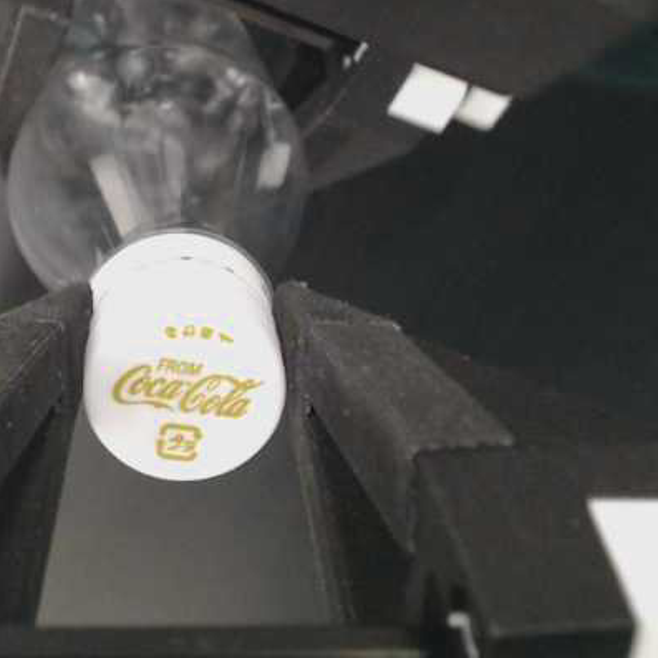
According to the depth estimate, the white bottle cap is 6.5 in from the camera.
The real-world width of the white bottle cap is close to 1.2 in.
